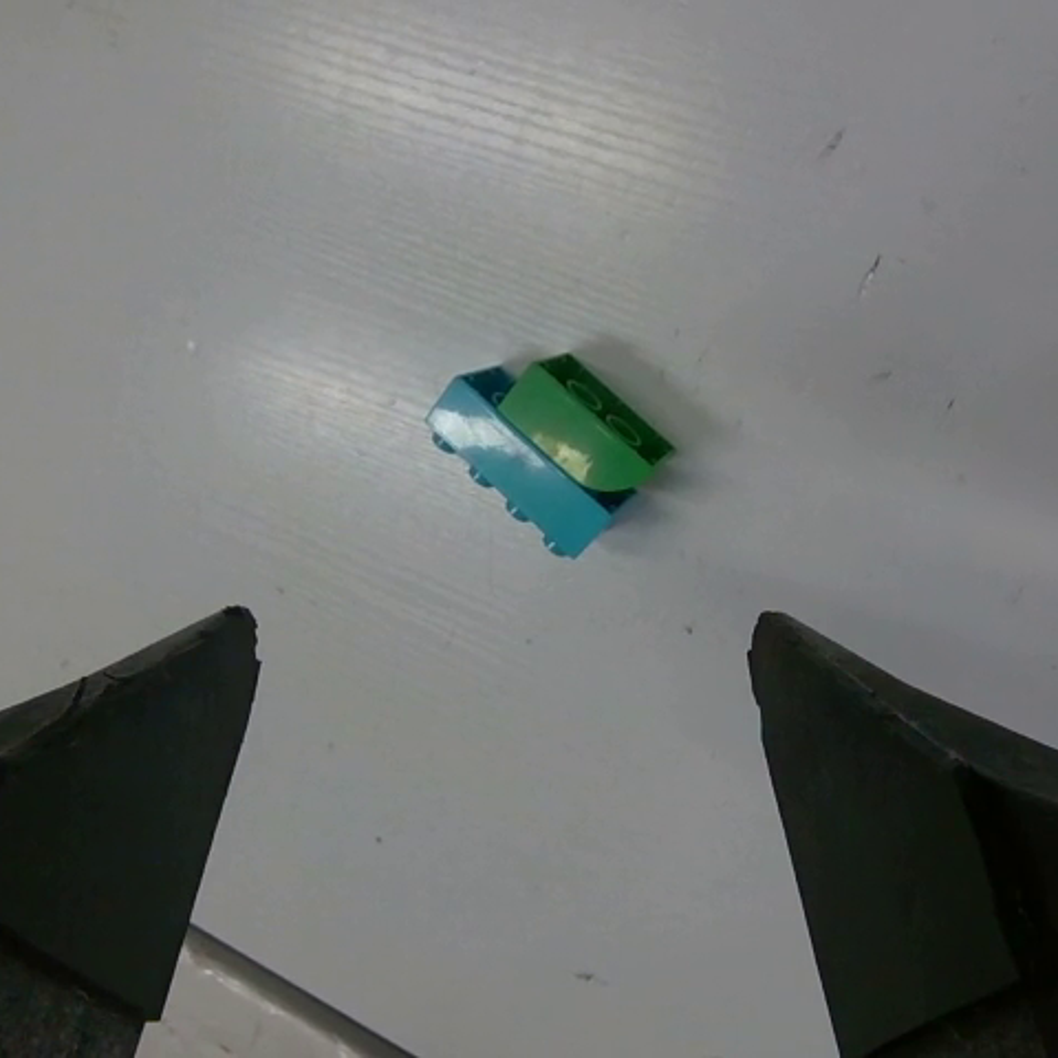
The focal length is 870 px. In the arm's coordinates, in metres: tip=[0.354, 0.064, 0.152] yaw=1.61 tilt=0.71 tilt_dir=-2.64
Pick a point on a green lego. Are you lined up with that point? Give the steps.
Green lego: at (560, 406)
Where the gripper would land if it went straight down: (677, 478)
Offset right in the image ≈ -0.028 m
Offset up in the image ≈ 0.025 m
Image right, in the arm's axes = (cos(yaw), sin(yaw)) = (cos(1.61), sin(1.61)) = (-0.039, 0.999)
Image up, in the arm's axes = (-sin(yaw), cos(yaw)) = (-0.999, -0.039)
Move = offset right × image right + offset up × image up = -0.028 × (-0.039, 0.999) + 0.025 × (-0.999, -0.039) = (-0.024, -0.029) m
Goal = tip + move = (0.354, 0.064) + (-0.024, -0.029) = (0.330, 0.035) m
Length of the move = √((-0.024)² + (-0.029)²) = 0.038 m
Lined up (within 0.02 m)? 0.038 ≥ 0.02, so no
